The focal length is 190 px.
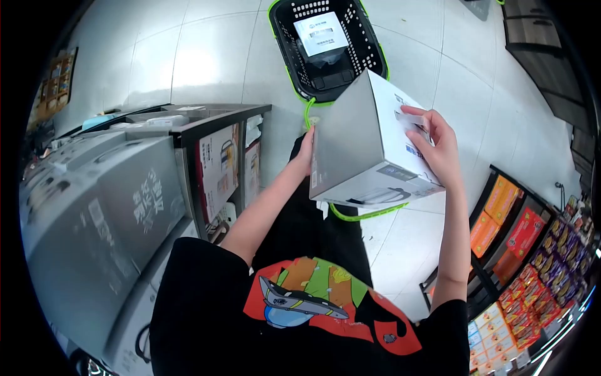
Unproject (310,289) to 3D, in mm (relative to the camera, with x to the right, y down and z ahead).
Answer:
(-7, 137, 255)

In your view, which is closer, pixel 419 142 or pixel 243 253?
pixel 419 142

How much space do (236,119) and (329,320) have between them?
654mm

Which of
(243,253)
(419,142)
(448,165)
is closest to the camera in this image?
(448,165)

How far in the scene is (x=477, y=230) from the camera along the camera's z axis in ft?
4.25

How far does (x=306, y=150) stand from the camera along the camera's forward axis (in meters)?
0.42

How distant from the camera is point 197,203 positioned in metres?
0.42

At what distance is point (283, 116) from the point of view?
3.546 feet

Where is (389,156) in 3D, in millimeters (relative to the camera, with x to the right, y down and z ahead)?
(90, -46, 216)

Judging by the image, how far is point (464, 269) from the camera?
252 millimetres

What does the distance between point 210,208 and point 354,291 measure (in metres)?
0.47

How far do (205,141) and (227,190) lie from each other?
0.25 meters

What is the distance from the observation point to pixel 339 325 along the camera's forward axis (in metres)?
0.19

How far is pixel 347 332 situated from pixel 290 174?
1.033ft

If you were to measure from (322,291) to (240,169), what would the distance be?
62.5 cm

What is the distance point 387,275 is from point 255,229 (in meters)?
1.95

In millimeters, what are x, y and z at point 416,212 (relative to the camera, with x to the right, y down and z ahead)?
(827, 140, 1397)

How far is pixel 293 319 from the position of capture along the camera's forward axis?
0.18m

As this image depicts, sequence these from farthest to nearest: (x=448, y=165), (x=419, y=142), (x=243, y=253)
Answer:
1. (x=243, y=253)
2. (x=419, y=142)
3. (x=448, y=165)

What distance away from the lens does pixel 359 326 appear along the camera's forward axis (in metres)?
0.20

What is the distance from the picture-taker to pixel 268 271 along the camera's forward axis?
267mm

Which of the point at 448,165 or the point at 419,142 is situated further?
the point at 419,142
